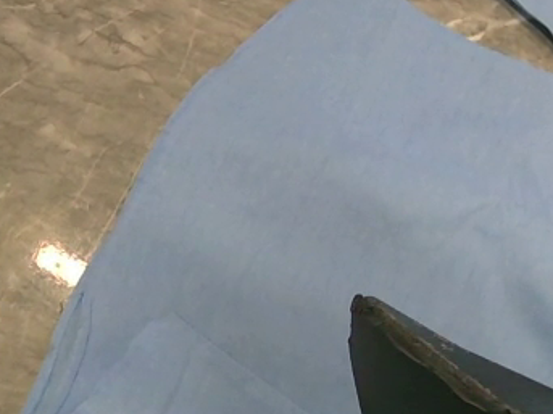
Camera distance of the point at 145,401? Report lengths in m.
0.319

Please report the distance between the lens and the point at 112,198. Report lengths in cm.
34.6

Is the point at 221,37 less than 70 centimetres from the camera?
Yes.

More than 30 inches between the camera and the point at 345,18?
No.

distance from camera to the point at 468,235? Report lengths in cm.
38.3

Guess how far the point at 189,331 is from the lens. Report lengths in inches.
13.1

